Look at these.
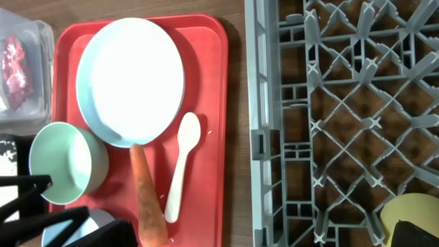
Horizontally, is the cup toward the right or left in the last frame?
left
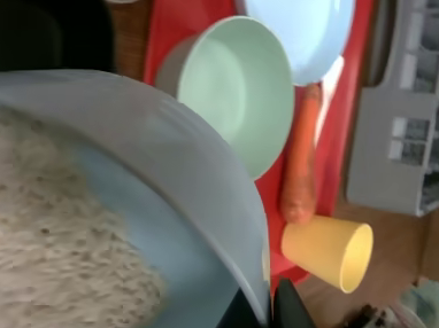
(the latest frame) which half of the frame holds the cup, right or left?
right
